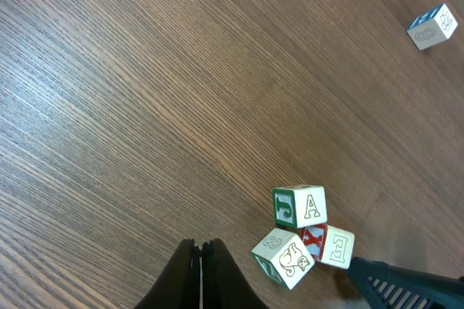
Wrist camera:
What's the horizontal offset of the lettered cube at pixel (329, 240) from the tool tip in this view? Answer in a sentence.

Relative to the jaws, the side-to-side position of the lettered cube at pixel (329, 240) is 10.0 centimetres to the right.

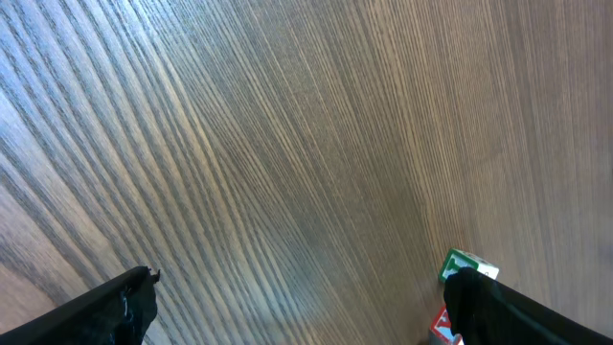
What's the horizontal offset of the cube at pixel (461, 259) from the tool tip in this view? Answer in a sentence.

Relative to the jaws, the side-to-side position of the cube at pixel (461, 259) is 13.3 centimetres to the right.

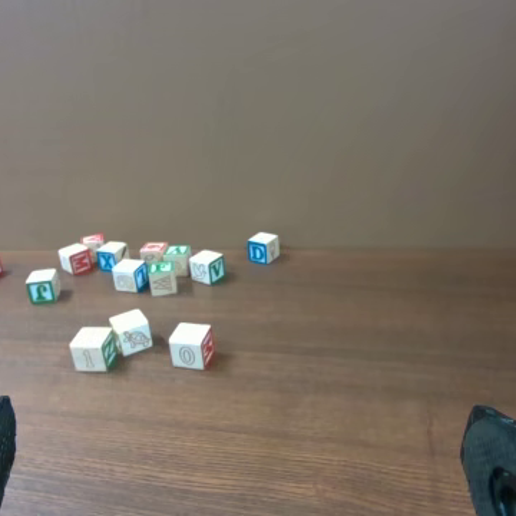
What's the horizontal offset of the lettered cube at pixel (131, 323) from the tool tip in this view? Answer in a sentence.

Relative to the jaws, the side-to-side position of the lettered cube at pixel (131, 323) is 10.4 centimetres to the left.

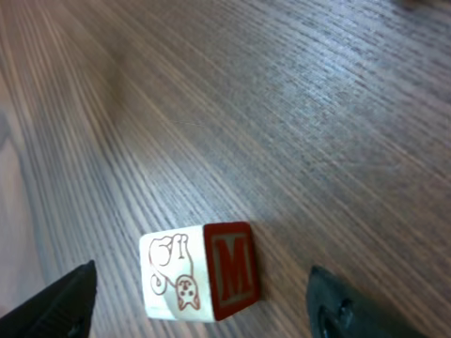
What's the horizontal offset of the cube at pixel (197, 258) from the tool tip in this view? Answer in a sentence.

Relative to the jaws, the side-to-side position of the cube at pixel (197, 258) is 0.1 centimetres to the left.

